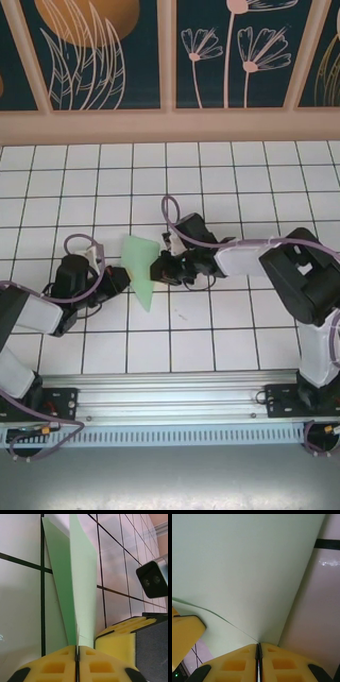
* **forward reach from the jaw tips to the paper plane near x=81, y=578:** 8cm
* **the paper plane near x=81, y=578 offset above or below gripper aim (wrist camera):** up 3cm
